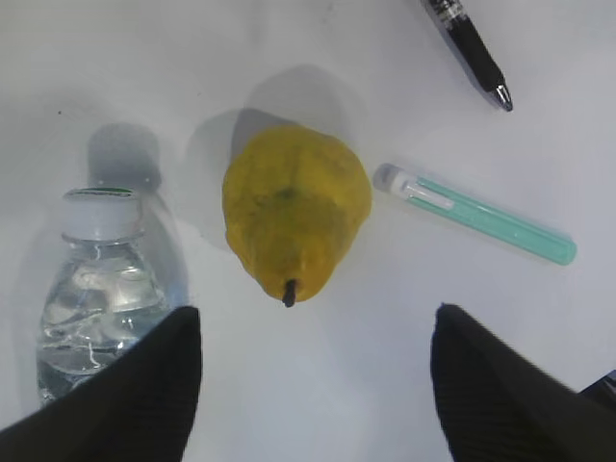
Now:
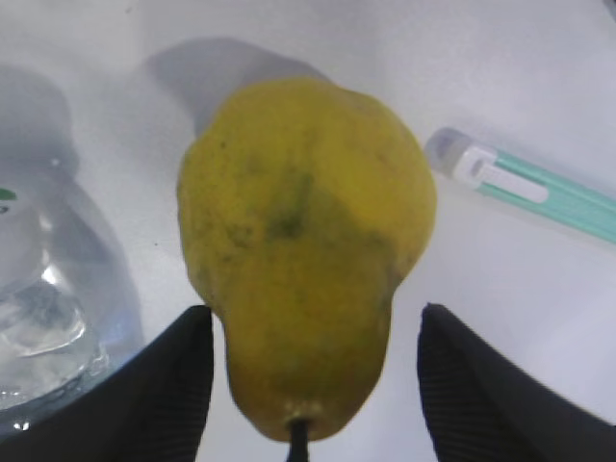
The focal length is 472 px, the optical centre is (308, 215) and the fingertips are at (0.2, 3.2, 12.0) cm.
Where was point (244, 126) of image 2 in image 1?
[262, 144]
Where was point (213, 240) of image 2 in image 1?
[244, 204]
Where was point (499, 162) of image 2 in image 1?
[418, 183]
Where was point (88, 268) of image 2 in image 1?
[157, 251]
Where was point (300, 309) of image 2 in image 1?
[292, 228]
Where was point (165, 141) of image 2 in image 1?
[213, 168]
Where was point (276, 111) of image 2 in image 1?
[279, 135]
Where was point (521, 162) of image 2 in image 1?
[433, 184]
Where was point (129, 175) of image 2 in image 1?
[190, 189]
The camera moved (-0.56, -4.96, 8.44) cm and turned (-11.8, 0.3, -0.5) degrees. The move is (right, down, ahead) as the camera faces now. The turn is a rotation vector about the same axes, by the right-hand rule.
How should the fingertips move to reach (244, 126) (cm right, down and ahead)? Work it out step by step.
Match in image 1: (262, 144)
Lens distortion: small
Corrected for the turn = (262, 144) rotated by (11.8, -0.3, 0.5) degrees = (258, 39)
Shift in y = 39 − 126 = -87 px
Pixels from centre = 39 − 215 = -176 px
Depth = (focal length × move down − pixels from centre × move ahead) ÷ shift = (472 × (-4.96) − (-176) × 8.44) ÷ (-87) = (-2341.12 − (-1485.44)) ÷ (-87) = -855.68 ÷ (-87) = 9.8 cm
Right of the camera = (x − centre x) × depth ÷ focal length = (244 − 308) × 9.8 ÷ 472 = -1.3 cm
Down from the camera = (y − centre y) × depth ÷ focal length = (126 − 215) × 9.8 ÷ 472 = -1.8 cm
Offset = (right, down, depth) − fingertips = (-1.3, -1.8, 9.8) − (0.2, 3.2, 12.0) = (-1.5, -5.0, -2.2) cm
Between the fingers? no
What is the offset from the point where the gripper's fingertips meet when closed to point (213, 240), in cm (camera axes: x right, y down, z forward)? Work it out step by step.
Match in image 1: (244, 204)
Lens distortion: small
Corrected for the turn = (244, 204) rotated by (11.8, -0.3, 0.5) degrees = (240, 104)
Shift in y = 104 − 240 = -136 px
Pixels from centre = 104 − 215 = -111 px
Depth = (focal length × move down − pixels from centre × move ahead) ÷ shift = (472 × (-4.96) − (-111) × 8.44) ÷ (-136) = (-2341.12 − (-936.84)) ÷ (-136) = -1404.28 ÷ (-136) = 10.3 cm
Right of the camera = (x − centre x) × depth ÷ focal length = (213 − 308) × 10.3 ÷ 472 = -2.1 cm
Down from the camera = (y − centre y) × depth ÷ focal length = (240 − 215) × 10.3 ÷ 472 = 0.5 cm
Offset = (right, down, depth) − fingertips = (-2.1, 0.5, 10.3) − (0.2, 3.2, 12.0) = (-2.3, -2.7, -1.7) cm
Between the fingers? no
